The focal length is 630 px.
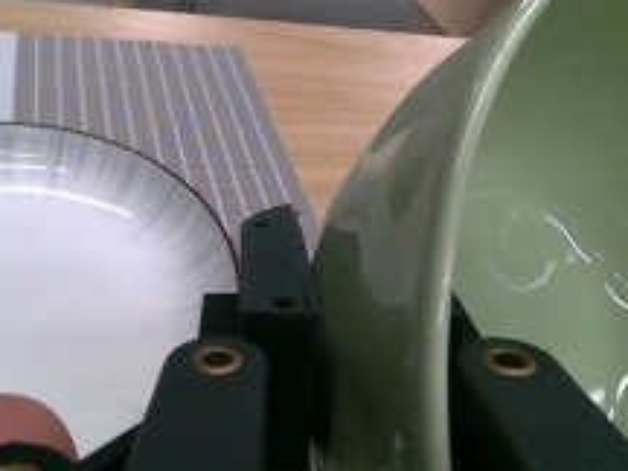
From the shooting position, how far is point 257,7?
1.94m

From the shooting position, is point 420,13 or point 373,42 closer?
point 373,42

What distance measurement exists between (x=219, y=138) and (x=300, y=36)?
0.16 meters

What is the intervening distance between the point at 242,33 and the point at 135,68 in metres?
0.10

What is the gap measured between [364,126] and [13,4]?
25.3 centimetres

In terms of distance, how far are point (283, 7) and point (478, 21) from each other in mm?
637

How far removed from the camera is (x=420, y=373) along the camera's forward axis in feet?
0.22

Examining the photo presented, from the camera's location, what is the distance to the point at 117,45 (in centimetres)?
40.6

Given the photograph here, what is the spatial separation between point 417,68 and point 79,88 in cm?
25.9

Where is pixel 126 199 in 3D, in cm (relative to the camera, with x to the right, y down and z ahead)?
(-8.6, -1.7, 28.1)

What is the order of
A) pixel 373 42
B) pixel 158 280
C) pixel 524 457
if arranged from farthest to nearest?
pixel 373 42 > pixel 158 280 > pixel 524 457

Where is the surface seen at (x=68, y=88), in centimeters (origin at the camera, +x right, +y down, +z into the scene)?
(-14.4, -8.6, 35.7)

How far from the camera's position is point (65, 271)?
0.26 metres

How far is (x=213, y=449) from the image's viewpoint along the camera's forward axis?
0.197 ft

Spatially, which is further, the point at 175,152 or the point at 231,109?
the point at 231,109

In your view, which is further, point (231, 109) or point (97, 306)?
point (231, 109)

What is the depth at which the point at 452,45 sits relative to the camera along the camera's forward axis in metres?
0.55

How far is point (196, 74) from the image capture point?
1.331ft

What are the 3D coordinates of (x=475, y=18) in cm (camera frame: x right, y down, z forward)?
(52.4, -71.2, 209.6)

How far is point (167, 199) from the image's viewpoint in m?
0.28

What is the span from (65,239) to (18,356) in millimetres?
60

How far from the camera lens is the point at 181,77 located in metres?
0.40

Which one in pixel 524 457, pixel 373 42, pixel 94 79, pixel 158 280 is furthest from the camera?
pixel 373 42
